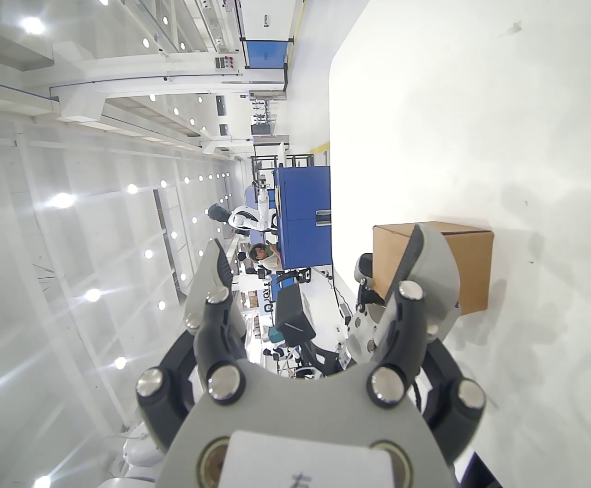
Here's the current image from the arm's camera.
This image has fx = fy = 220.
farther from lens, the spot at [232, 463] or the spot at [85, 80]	the spot at [85, 80]
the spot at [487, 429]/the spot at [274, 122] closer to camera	the spot at [487, 429]
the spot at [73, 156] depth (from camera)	3154 mm
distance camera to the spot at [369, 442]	47 mm
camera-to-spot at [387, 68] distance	335 mm
